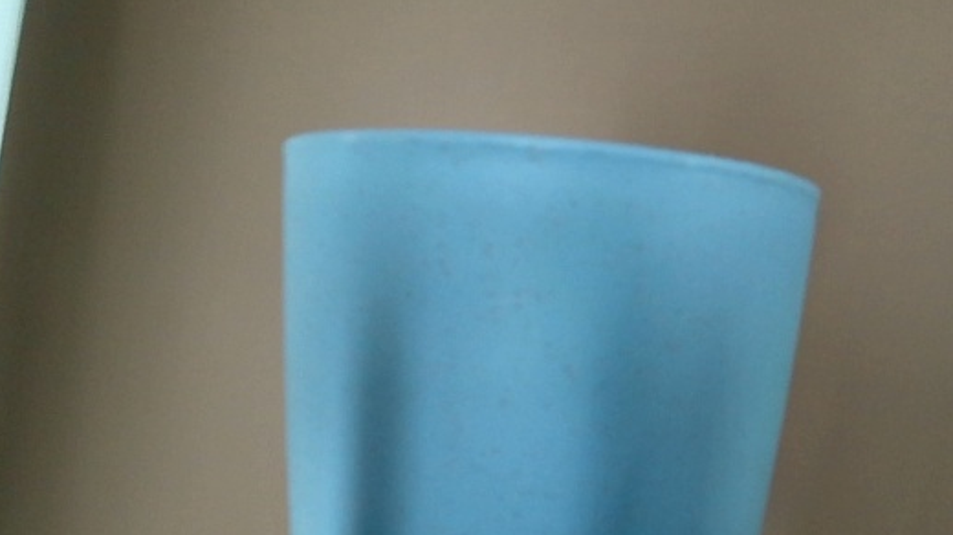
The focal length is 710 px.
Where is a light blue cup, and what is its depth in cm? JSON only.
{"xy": [543, 330], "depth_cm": 10.7}
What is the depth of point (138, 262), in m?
0.52
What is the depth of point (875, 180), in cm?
49.1
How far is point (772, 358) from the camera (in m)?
0.13
